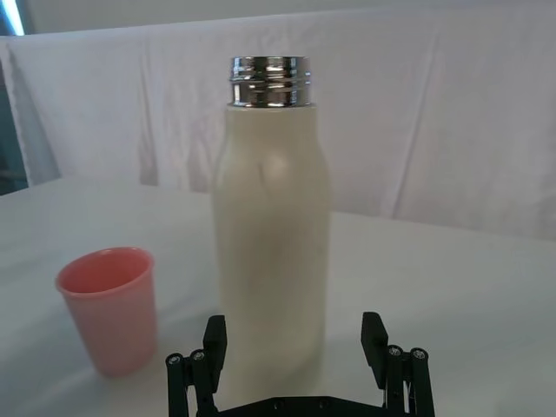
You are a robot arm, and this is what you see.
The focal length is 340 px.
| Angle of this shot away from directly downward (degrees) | 69 deg |
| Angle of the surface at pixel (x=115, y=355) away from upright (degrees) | 6 deg |
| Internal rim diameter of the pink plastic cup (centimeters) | 6.2 centimeters |
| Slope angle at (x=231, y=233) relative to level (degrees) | 90 deg |
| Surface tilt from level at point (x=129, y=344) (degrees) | 85 deg |
